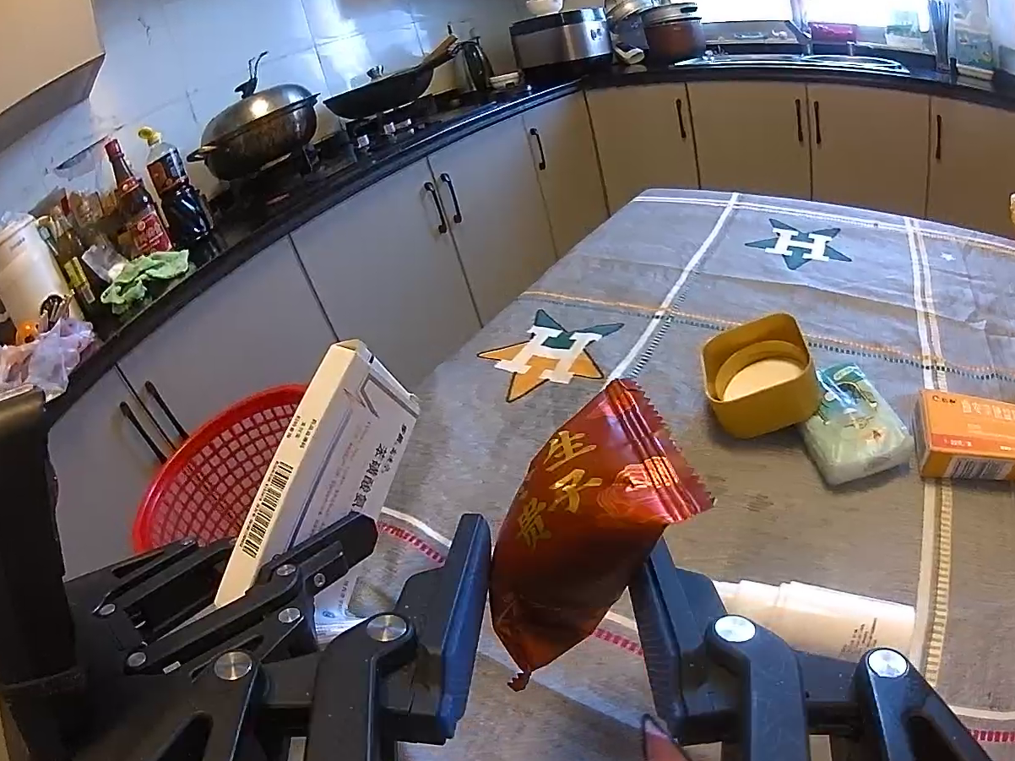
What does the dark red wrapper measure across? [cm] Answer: 3.2 centimeters
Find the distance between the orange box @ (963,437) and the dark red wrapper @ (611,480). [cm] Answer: 23.3 centimeters
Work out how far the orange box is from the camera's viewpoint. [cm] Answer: 21.0 centimeters
